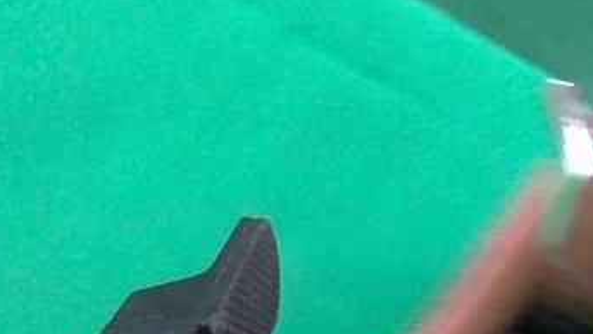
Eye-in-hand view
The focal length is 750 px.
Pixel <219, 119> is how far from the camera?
53.6 cm
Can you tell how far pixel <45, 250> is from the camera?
53.6 cm
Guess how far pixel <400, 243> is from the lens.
47.5 cm
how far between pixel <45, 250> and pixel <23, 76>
13.1 cm
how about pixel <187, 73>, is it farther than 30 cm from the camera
yes
